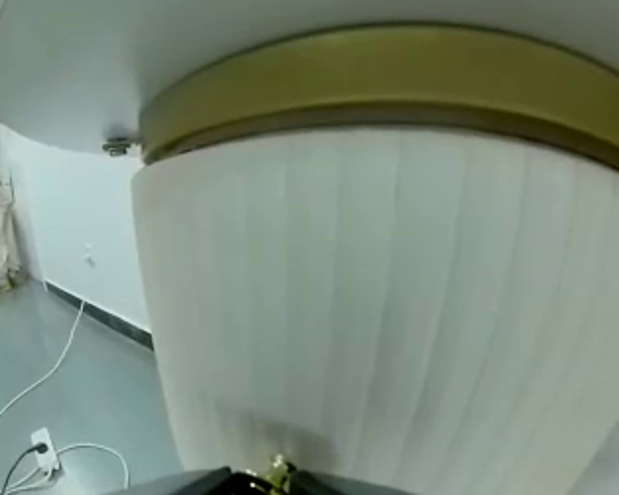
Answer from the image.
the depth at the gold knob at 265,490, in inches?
Depth: 3.3 in.

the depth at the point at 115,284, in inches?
Depth: 50.9 in.

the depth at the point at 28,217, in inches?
Depth: 76.3 in.

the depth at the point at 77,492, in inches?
Depth: 17.5 in.

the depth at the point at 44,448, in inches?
Depth: 20.0 in.

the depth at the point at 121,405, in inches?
Depth: 31.8 in.

